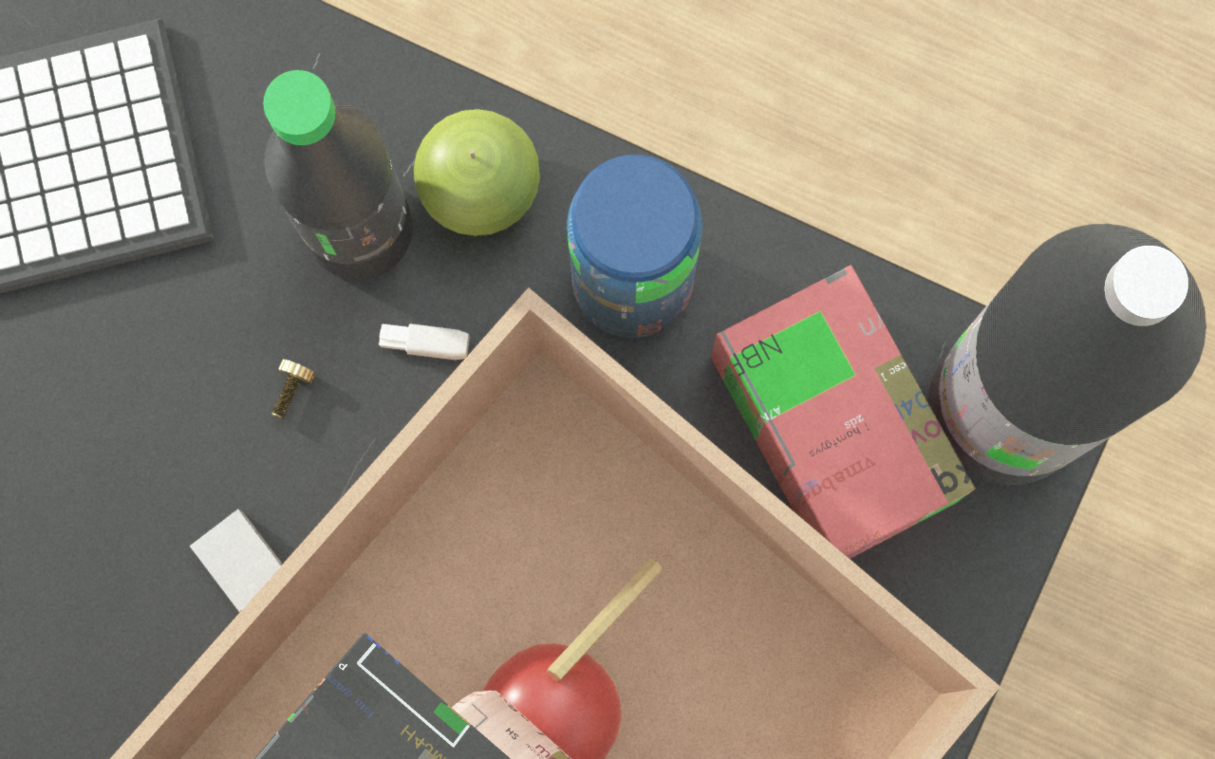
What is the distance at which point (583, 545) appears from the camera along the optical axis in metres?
1.14

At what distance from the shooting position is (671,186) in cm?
102.2

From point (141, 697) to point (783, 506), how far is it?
368 mm

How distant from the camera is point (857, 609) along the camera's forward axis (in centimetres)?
108.0

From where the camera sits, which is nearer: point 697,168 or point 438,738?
point 438,738

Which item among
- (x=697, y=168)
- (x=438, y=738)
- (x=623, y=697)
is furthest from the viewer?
(x=697, y=168)

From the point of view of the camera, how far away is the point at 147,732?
1004 millimetres

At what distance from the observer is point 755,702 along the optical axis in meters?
1.12

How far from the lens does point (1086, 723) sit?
1.79 metres

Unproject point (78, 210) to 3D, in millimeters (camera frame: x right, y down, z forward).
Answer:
(-291, -93, 1154)

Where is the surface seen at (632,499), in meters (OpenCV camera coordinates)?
(0.014, 0.065, 1.140)

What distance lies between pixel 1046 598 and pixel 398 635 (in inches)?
33.24

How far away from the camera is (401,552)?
44.69 inches

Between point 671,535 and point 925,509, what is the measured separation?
0.473 feet

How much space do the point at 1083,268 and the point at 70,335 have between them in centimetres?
56.8

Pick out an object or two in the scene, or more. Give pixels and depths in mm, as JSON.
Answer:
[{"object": "jar", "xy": [633, 245], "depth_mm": 1017}, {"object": "bottle", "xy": [1069, 353], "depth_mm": 892}]

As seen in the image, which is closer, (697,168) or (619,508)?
(619,508)

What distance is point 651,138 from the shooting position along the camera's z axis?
1.89 metres
